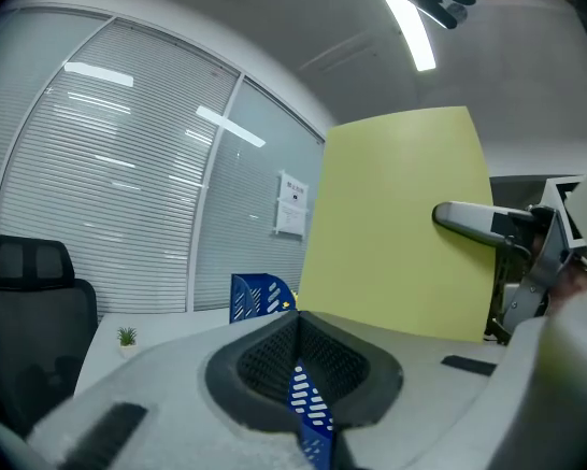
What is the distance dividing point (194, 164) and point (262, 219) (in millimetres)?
552

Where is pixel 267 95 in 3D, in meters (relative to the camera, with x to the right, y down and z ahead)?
(-0.230, -1.178, 1.099)

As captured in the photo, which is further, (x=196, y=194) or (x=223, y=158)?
(x=223, y=158)

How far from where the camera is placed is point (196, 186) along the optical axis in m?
0.783

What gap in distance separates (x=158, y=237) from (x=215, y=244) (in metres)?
0.302

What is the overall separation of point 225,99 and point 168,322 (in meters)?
1.354

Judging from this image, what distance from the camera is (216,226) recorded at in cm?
87.4

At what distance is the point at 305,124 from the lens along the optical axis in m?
1.439

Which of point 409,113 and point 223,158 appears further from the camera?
point 223,158

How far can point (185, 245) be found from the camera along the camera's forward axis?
0.749 m

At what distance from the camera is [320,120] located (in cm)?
165.2

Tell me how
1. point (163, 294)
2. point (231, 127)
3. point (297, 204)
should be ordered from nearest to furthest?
point (163, 294) < point (231, 127) < point (297, 204)

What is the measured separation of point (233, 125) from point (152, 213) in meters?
0.748

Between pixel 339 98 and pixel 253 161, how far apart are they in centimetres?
203.3

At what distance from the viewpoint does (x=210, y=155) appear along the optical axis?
0.820 meters

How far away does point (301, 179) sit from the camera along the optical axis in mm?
1397

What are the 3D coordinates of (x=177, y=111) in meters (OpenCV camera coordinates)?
(-0.653, -0.688, 0.659)

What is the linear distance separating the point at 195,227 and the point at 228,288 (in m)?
0.405

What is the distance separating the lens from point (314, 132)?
1555 millimetres

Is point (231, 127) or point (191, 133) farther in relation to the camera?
point (231, 127)

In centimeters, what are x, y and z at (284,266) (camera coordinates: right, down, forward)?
(-7.1, 24.3, 124.2)

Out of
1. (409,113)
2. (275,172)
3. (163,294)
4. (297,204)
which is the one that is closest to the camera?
(409,113)

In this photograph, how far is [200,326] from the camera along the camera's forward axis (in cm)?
63.6
